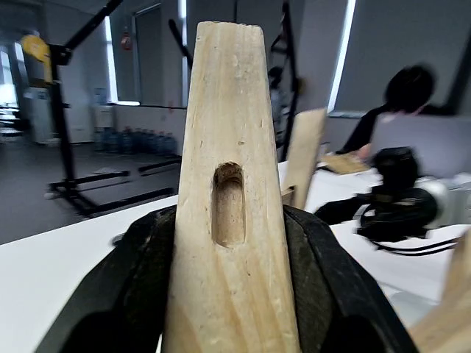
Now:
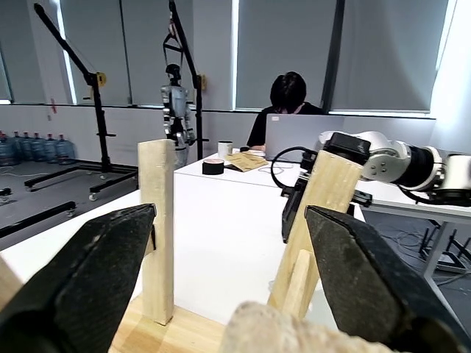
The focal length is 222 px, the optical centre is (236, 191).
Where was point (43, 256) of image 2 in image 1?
hidden
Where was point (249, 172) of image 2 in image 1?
[345, 175]
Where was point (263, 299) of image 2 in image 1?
hidden
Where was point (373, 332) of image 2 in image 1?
on the gripper
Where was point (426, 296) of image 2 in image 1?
on the gripper
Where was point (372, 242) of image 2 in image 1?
on the gripper
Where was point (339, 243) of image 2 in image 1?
on the gripper
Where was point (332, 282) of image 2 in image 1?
on the gripper
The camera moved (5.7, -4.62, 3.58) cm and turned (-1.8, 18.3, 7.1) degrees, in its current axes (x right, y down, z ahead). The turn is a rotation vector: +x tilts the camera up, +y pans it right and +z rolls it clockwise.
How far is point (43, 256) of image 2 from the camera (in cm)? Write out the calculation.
Match in image 1: hidden, so can't triangulate
Estimated depth ≈ 39.5 cm
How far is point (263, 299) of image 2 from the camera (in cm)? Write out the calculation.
Match in image 1: hidden, so can't triangulate
Estimated depth ≈ 33.0 cm
